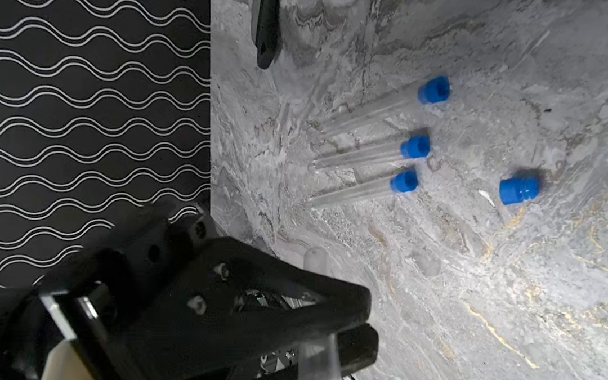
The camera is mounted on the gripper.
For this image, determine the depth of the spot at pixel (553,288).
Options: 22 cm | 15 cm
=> 22 cm
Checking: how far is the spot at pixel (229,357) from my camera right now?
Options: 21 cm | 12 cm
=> 12 cm
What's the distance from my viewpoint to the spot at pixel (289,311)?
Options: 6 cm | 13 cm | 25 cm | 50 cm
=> 13 cm
